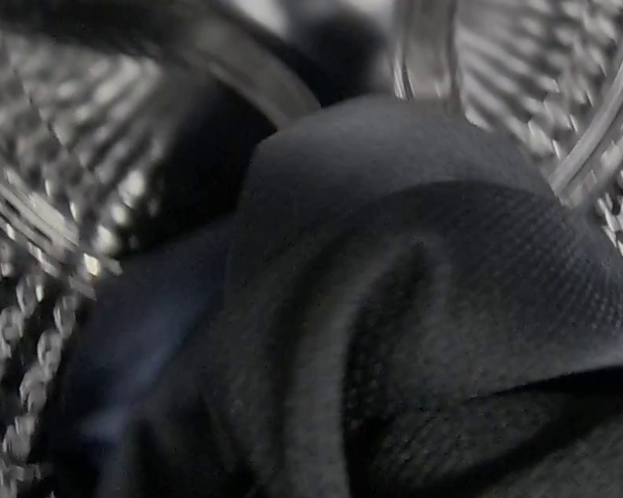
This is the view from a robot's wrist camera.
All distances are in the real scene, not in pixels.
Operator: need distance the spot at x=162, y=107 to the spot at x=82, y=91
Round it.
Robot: about 2 in
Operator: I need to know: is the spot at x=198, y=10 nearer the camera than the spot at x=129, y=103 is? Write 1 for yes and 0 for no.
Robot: 1
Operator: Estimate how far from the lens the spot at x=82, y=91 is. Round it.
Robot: about 8 in
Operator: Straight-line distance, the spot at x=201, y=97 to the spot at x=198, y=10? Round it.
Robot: about 2 in
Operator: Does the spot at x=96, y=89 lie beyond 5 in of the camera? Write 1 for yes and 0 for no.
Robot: 1
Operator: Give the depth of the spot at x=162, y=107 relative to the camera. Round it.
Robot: about 8 in
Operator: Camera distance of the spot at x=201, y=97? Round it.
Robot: about 8 in
